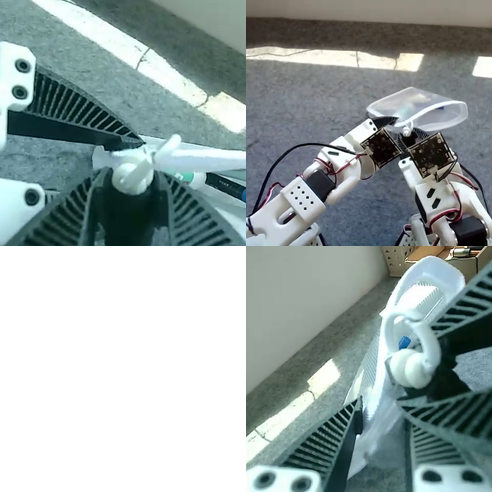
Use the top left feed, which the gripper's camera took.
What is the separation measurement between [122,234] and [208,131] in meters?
0.286

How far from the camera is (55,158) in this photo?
1.045 ft

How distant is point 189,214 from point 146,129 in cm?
26.8

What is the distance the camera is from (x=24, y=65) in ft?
0.472

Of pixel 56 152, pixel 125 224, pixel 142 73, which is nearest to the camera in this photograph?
pixel 125 224

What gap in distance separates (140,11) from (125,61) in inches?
4.47

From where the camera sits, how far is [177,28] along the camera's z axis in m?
0.495

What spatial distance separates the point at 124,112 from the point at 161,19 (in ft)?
0.637

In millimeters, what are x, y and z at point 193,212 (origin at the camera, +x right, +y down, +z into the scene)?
(20, 25, 98)

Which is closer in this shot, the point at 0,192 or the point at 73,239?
the point at 73,239

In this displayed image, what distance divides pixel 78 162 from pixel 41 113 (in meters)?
0.182

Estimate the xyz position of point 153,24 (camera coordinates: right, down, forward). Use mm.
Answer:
(43, -140, 485)

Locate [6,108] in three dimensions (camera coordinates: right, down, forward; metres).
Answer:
(-0.042, -0.005, 0.130)

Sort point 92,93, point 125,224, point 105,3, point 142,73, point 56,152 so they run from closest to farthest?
point 125,224 → point 56,152 → point 92,93 → point 142,73 → point 105,3

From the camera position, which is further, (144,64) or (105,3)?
(105,3)

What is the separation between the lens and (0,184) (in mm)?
118

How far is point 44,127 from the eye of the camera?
149 millimetres

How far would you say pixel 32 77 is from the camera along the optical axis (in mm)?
142

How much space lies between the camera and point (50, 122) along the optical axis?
0.481 ft

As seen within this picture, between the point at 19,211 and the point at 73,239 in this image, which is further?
the point at 19,211

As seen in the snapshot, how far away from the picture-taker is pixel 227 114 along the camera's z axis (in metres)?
0.410

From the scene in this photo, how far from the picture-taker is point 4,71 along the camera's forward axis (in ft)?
0.436

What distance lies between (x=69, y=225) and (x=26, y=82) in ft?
0.214
